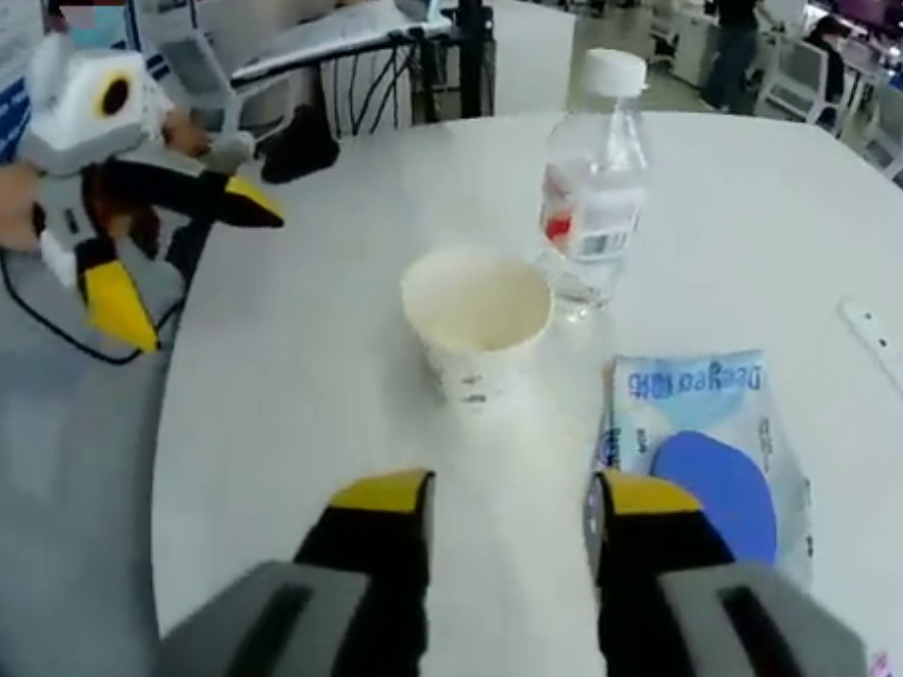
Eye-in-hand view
To spot the bottle near [599, 163] near the beginning of an edge-to-edge sweep of the photo, should the sweep begin at the right or left edge? right
Calling sorted(objects, key=lambda o: o.y) on pixel coordinates with y pointing down, which is last, the paper cup or the bottle near [599, 163]? the paper cup
Suppose the image is a map with north at the top. Is the bottle near [599, 163] north of the paper cup? yes
